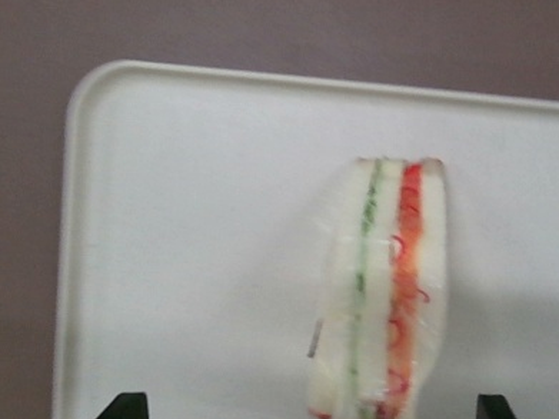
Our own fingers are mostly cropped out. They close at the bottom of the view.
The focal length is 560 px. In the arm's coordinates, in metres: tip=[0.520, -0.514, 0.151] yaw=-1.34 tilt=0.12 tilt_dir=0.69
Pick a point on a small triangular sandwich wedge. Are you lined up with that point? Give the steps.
Small triangular sandwich wedge: pixel (375, 303)
Where the gripper would land: (344, 321)
Gap right in the image ≈ 0.015 m
Gap up in the image ≈ 0.008 m
Image right, in the arm's axes = (cos(yaw), sin(yaw)) = (cos(-1.34), sin(-1.34)) = (0.229, -0.973)
Image up, in the arm's axes = (-sin(yaw), cos(yaw)) = (0.973, 0.229)
Move = gap right × image right + gap up × image up = 0.015 × (0.229, -0.973) + 0.008 × (0.973, 0.229) = (0.011, -0.013) m
Goal = tip + move = (0.520, -0.514) + (0.011, -0.013) = (0.531, -0.527) m
Length of the move = √(0.011² + (-0.013)²) = 0.017 m
Lined up (within 0.02 m)? 0.017 < 0.02, so yes
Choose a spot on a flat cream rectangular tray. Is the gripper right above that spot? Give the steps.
Flat cream rectangular tray: pixel (153, 246)
Where the gripper would land: (344, 321)
Gap right in the image ≈ -0.109 m
Gap up in the image ≈ 0.033 m
Image right, in the arm's axes = (cos(yaw), sin(yaw)) = (cos(-1.34), sin(-1.34)) = (0.229, -0.973)
Image up, in the arm's axes = (-sin(yaw), cos(yaw)) = (0.973, 0.229)
Move = gap right × image right + gap up × image up = -0.109 × (0.229, -0.973) + 0.033 × (0.973, 0.229) = (0.007, 0.114) m
Goal = tip + move = (0.520, -0.514) + (0.007, 0.114) = (0.527, -0.400) m
Length of the move = √(0.007² + 0.114²) = 0.114 m
Lined up (within 0.02 m)? 0.114 ≥ 0.02, so no
